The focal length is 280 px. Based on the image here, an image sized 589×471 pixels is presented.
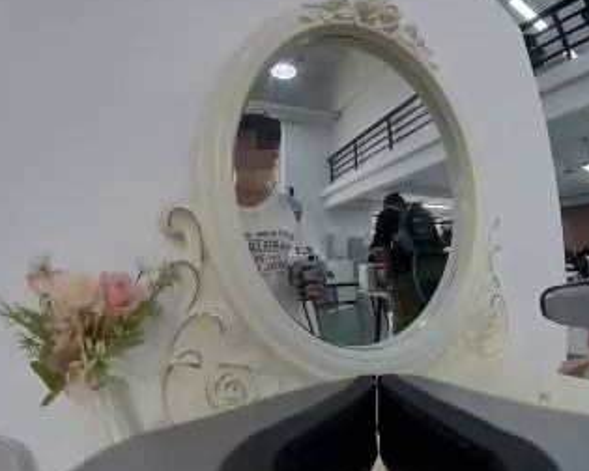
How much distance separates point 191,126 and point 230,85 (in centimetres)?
8.0

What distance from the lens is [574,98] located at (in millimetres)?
1696

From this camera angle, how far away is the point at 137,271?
312 mm

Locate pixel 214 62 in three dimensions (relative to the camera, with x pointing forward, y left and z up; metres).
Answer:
(0.380, 0.125, 0.245)

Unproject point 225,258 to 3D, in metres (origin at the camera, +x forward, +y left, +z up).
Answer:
(0.357, 0.086, -0.029)

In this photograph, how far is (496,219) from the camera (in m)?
0.529

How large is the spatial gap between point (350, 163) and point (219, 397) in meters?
0.413

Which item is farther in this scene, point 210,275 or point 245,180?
point 245,180

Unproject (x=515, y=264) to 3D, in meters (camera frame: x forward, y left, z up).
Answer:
(0.548, -0.530, -0.072)

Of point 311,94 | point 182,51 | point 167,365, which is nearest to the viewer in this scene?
point 167,365

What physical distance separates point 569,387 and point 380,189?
0.606 metres

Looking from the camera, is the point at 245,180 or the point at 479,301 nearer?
the point at 245,180

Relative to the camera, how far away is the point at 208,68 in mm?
377

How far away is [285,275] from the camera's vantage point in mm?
413

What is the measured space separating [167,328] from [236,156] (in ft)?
0.778

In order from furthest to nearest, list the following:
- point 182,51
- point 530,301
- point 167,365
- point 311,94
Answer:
point 530,301 > point 311,94 > point 182,51 > point 167,365

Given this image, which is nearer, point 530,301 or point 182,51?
point 182,51

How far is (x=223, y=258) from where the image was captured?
1.173 feet

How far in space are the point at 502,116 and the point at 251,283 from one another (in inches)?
30.06

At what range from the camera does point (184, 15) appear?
1.238 feet

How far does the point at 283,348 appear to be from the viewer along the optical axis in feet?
1.201

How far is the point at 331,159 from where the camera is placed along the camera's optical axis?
47.3cm

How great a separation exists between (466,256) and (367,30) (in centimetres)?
49.4
